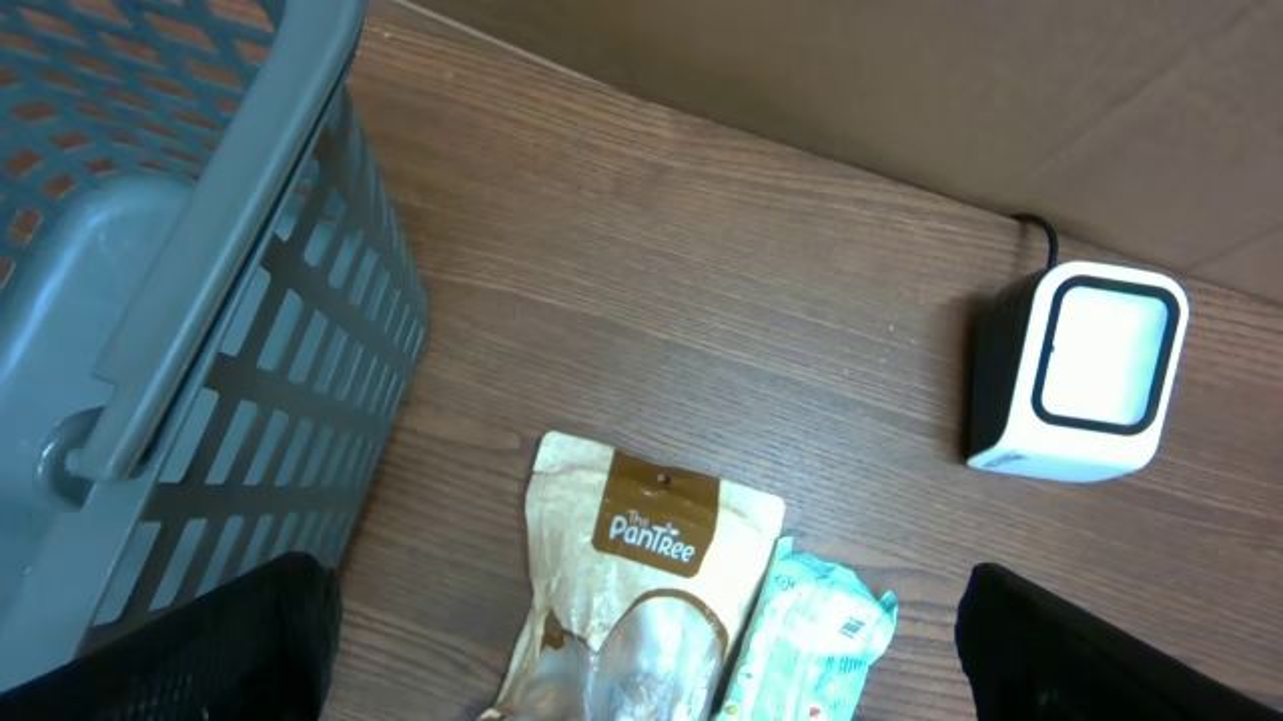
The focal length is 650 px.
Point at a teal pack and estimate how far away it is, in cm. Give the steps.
Pixel: (822, 627)
Opposite edges: (748, 626), (869, 669)
Apparent size = sqrt((869 - 748)^2 + (669 - 626)^2) = 128 px
Actual size: about 7.6 cm
Depth = focal length * actual size / apparent size = 650 * 7.6 / 128 = 38.6 cm
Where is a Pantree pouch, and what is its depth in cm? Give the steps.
Pixel: (652, 533)
Opposite edges: (533, 579), (739, 630)
Apparent size = sqrt((739 - 533)^2 + (630 - 579)^2) = 212 px
Actual size: about 12.2 cm
Depth = focal length * actual size / apparent size = 650 * 12.2 / 212 = 37.4 cm
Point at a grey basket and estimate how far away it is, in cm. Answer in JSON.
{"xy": [215, 303], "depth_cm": 14.9}
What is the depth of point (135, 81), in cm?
31.7
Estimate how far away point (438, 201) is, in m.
0.438
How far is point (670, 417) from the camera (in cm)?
41.6
